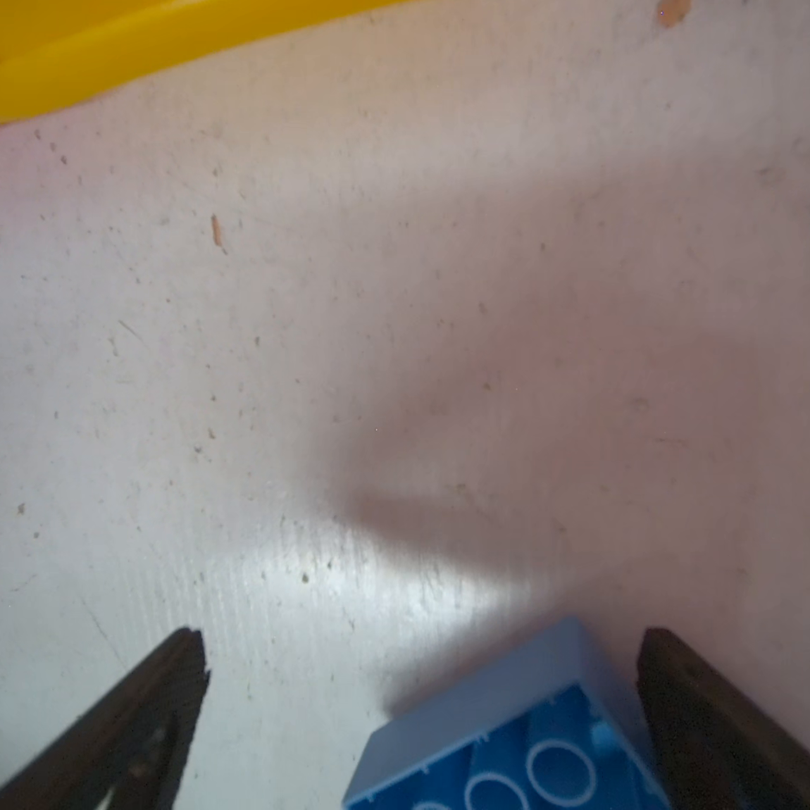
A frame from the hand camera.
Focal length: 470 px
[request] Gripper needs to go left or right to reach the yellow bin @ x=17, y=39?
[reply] Left.
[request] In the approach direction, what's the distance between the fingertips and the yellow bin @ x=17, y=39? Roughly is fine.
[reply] 4 centimetres.
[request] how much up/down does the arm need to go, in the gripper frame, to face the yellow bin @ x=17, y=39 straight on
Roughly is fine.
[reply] Up: 10 centimetres.
